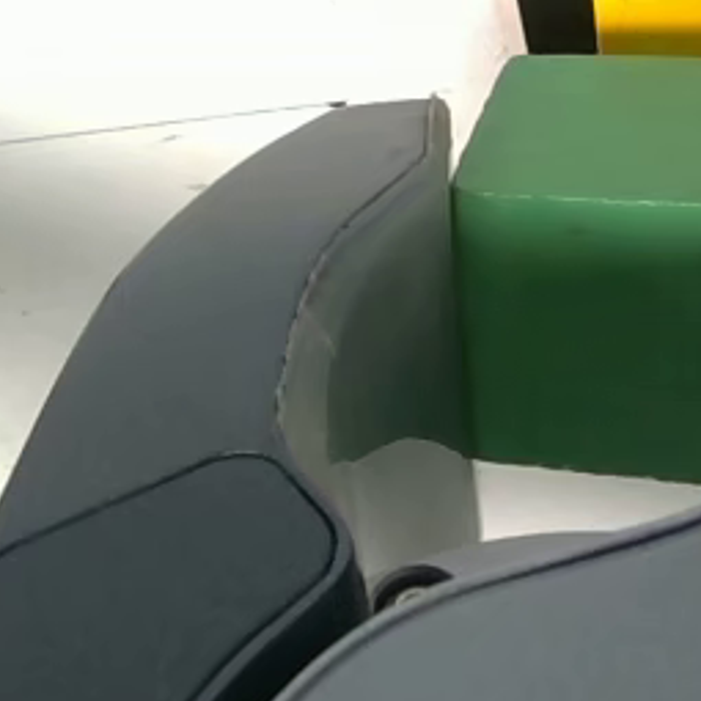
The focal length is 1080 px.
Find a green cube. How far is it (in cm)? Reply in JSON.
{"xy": [630, 188], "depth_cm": 11.3}
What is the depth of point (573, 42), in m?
0.262
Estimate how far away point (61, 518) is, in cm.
7.2
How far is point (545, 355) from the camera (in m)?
0.122
